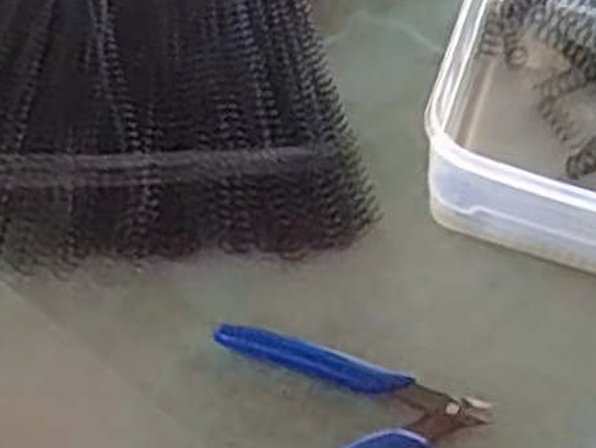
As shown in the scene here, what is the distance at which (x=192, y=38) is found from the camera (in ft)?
1.81

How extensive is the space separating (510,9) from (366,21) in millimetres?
83

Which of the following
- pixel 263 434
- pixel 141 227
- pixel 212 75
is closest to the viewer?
pixel 263 434

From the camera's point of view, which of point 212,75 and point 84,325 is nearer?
point 84,325

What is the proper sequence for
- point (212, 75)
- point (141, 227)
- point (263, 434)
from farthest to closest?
point (212, 75) → point (141, 227) → point (263, 434)

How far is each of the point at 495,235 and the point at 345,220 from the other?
0.239 feet

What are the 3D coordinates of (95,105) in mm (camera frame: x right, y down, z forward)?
(-108, -63, 524)

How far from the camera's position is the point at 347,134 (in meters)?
0.53

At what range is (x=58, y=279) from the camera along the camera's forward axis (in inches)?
18.58

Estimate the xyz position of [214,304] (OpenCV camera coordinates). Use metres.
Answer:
(-0.040, 0.038, 0.470)

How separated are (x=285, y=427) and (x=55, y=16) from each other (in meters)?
0.28

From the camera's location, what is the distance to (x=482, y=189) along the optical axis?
472mm

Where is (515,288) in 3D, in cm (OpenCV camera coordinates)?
(10.5, 3.2, 49.1)

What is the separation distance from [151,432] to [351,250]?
0.14 m

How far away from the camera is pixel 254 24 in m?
0.56

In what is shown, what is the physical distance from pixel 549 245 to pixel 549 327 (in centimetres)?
4.0

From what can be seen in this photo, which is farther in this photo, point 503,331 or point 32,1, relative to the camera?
point 32,1

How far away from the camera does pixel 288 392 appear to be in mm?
447

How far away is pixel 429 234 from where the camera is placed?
50.5cm

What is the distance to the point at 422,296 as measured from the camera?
0.48 metres

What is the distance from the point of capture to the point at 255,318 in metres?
0.47

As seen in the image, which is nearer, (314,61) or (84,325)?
(84,325)

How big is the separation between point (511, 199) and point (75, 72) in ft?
0.79
